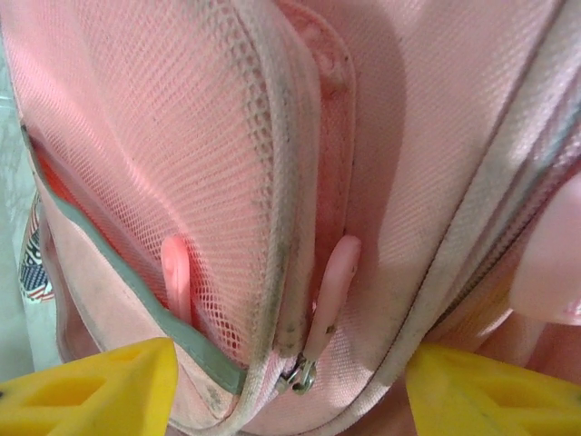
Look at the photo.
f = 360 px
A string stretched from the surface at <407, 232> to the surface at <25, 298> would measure 16.5 inches.
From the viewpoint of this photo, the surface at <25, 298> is 14.2 inches away.
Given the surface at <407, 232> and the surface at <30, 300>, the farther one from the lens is the surface at <30, 300>.
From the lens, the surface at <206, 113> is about 3.1 inches away.
